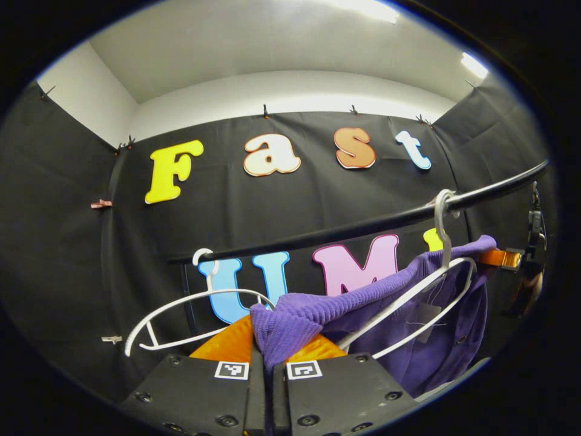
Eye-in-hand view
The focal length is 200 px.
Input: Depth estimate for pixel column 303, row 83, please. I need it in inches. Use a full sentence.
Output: Measured from the camera, pixel column 303, row 83 is 55.4 in away.
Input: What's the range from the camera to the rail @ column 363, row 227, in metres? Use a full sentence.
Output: Looking through the camera, the rail @ column 363, row 227 is about 0.198 m away.
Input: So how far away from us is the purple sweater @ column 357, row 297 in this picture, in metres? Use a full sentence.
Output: Relative to the camera, the purple sweater @ column 357, row 297 sits at a depth of 0.104 m.
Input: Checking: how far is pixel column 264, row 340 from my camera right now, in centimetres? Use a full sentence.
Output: Along the camera's viewing axis, pixel column 264, row 340 is 7.6 cm out.
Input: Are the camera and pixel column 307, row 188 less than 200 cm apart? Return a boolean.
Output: True
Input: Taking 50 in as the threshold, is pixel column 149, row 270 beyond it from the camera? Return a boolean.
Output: False
